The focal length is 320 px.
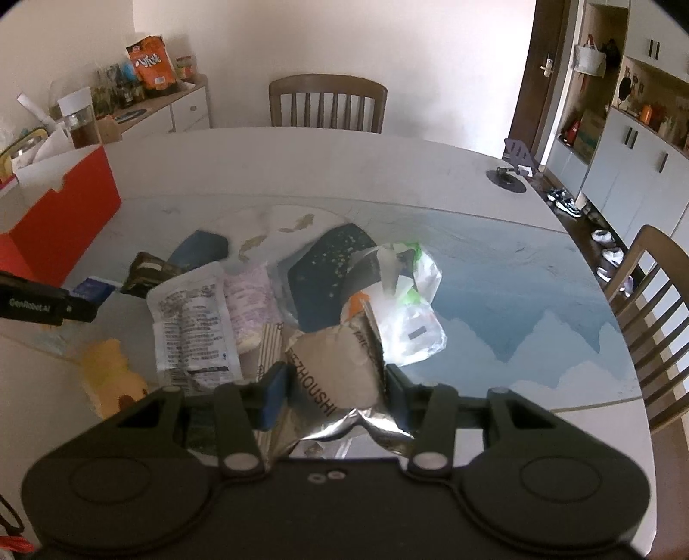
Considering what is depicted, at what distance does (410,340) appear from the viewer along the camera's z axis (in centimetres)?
23.9

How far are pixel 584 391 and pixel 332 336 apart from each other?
27.8 centimetres

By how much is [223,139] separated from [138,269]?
0.44 m

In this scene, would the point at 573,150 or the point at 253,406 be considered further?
the point at 573,150

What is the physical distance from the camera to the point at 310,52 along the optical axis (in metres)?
0.95

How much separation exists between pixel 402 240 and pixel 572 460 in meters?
0.34

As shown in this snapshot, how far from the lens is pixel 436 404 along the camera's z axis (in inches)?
3.13

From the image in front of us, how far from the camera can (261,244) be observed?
34.3 centimetres

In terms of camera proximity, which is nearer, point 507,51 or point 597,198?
point 507,51

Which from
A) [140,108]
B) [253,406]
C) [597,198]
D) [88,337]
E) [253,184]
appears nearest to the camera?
[253,406]

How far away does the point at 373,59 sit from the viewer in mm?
967

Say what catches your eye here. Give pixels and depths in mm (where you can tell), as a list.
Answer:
- yellow plush toy (110,379): 178 mm
- phone stand (512,170)
- silver foil snack bag (333,387): 113 mm

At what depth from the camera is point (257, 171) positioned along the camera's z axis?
1.560ft

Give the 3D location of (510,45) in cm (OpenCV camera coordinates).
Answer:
(65.1, -93.0, 82.7)

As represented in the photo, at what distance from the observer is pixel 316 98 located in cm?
106.4

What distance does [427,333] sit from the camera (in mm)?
238

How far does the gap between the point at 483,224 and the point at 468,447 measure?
326 mm

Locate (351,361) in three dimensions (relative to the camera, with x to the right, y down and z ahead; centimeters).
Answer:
(0.5, 2.7, 11.9)
